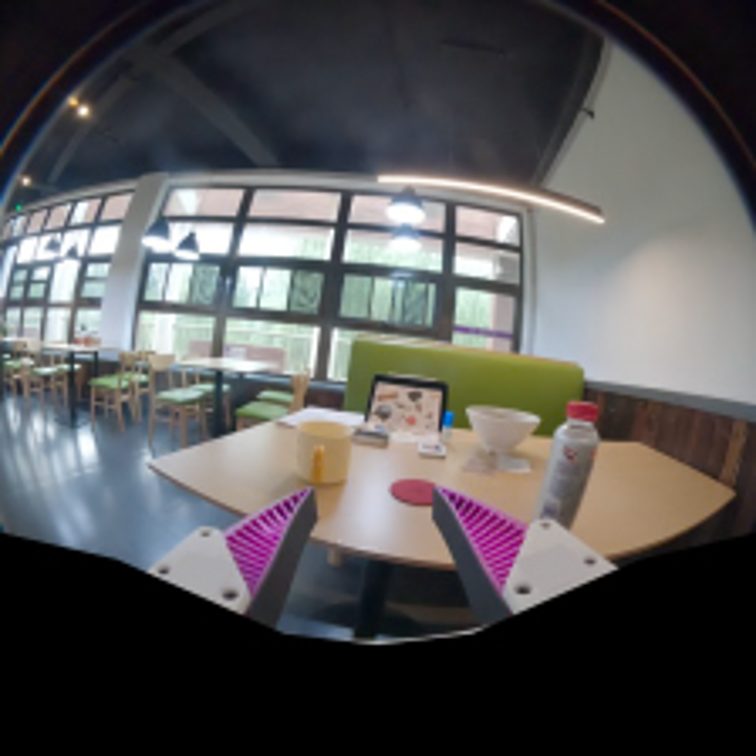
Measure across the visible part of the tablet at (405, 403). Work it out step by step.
True size: about 23.0 cm
Edges: (370, 399), (444, 409)
Apparent size = sqrt((444 - 370)^2 + (409 - 399)^2) = 75 px
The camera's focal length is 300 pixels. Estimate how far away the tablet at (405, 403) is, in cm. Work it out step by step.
Depth = focal length * true size / apparent size = 300 * 23.0 / 75 = 92.0 cm
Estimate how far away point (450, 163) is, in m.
2.389
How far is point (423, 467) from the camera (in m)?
0.542
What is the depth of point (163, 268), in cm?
280.0
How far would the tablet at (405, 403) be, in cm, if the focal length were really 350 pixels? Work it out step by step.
Depth = focal length * true size / apparent size = 350 * 23.0 / 75 = 107.3 cm
